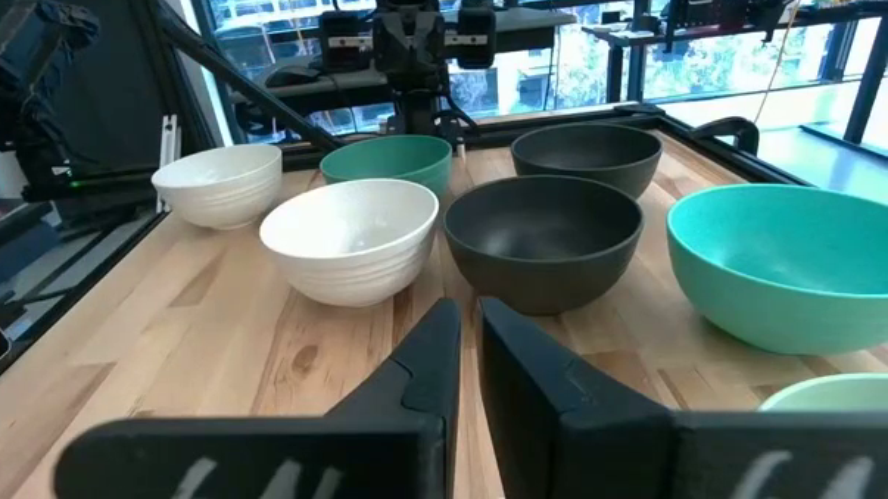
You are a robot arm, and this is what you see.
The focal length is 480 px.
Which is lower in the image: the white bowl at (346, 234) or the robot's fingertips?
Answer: The robot's fingertips.
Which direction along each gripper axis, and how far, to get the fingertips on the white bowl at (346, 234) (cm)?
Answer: Left by 8.9 centimeters / down by 11.1 centimeters / forward by 35.3 centimeters.
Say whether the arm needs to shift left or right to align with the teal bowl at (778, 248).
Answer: Right.
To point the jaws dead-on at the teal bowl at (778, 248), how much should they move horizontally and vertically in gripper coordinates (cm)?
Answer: Right by 25.9 centimeters / down by 8.1 centimeters.
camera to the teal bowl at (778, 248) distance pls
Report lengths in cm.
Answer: ~36.4 centimeters.
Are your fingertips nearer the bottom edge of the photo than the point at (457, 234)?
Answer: Yes.
